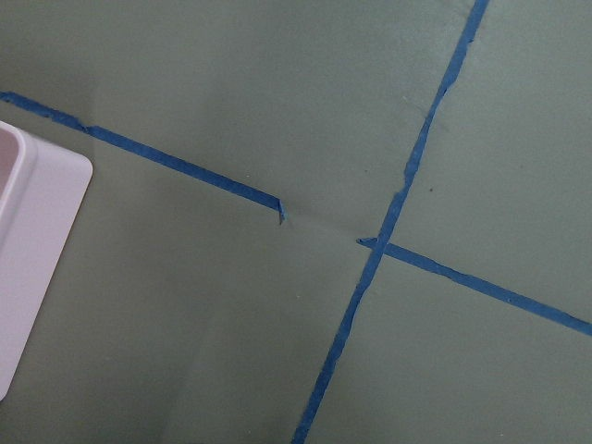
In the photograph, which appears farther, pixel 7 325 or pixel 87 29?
pixel 87 29

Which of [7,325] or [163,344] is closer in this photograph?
[7,325]

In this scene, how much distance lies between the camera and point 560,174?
342mm

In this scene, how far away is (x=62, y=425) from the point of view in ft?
1.20

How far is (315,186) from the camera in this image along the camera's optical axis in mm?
350

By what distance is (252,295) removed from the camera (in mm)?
355

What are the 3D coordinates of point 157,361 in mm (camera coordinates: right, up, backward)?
(-117, -118, -360)

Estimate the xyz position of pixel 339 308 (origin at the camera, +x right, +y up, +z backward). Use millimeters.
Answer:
(35, -72, -352)

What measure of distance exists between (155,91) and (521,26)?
300 millimetres

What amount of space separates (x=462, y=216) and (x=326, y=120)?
13.4 centimetres

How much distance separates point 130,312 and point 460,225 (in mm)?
282

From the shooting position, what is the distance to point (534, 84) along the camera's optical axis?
0.34 m

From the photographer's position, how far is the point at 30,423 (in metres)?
0.37

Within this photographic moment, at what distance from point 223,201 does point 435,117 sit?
18.5cm

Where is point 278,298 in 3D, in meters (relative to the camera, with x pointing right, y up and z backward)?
(-0.015, -0.064, -0.354)

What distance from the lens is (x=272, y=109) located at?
0.35 metres

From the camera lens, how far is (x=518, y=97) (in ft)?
1.12

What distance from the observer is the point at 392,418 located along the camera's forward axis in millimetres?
352

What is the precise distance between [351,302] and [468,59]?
0.713 feet

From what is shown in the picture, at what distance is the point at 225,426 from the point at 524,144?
1.106 feet
